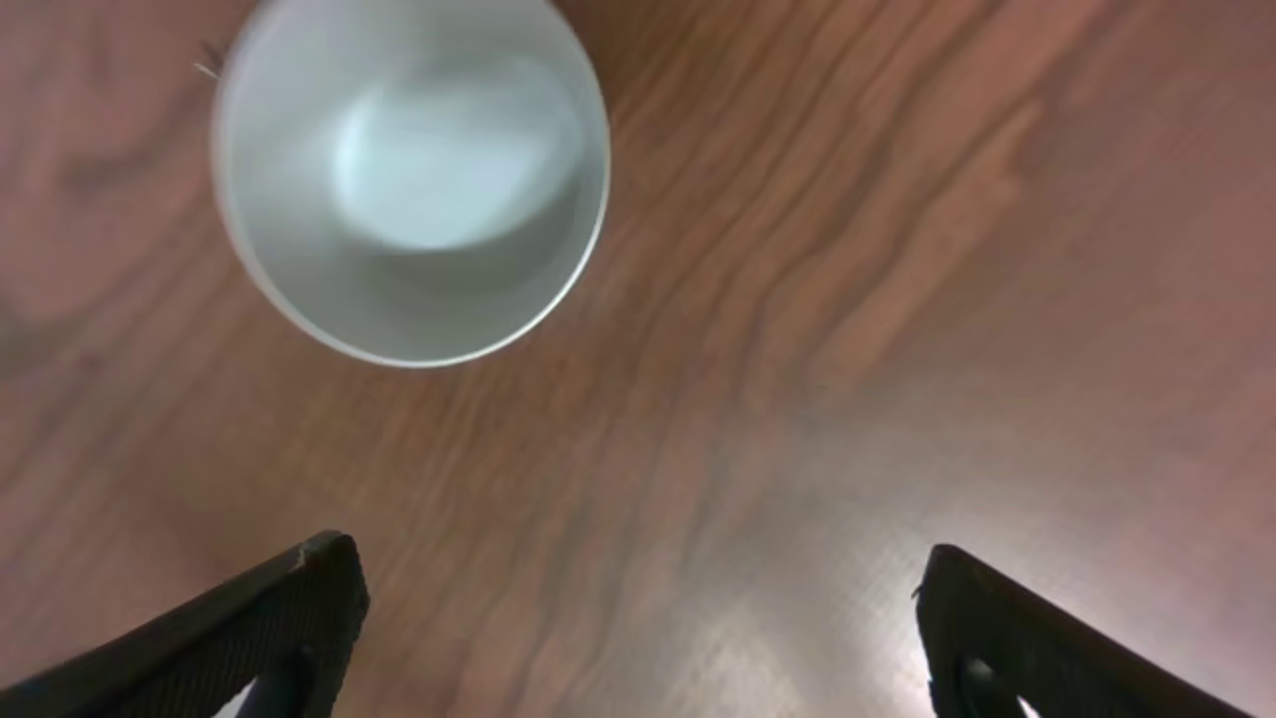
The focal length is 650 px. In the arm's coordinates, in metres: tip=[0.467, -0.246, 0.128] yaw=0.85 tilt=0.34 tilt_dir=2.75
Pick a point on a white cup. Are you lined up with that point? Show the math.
White cup: at (413, 148)
Spot straight below the gripper: (677, 412)
Gap right in the image: about -0.095 m
Gap up in the image: about 0.093 m
Image right, in the arm's axes = (cos(yaw), sin(yaw)) = (cos(0.85), sin(0.85)) = (0.660, 0.751)
Image up, in the arm's axes = (-sin(yaw), cos(yaw)) = (-0.751, 0.660)
Move = gap right * image right + gap up * image up = -0.095 * (0.660, 0.751) + 0.093 * (-0.751, 0.660) = (-0.133, -0.010) m
Goal = tip + move = (0.467, -0.246) + (-0.133, -0.010) = (0.334, -0.256) m
Distance to move = sqrt((-0.133)^2 + (-0.010)^2) = 0.133 m
Lined up (within 0.02 m)? 0.133 >= 0.02, so no
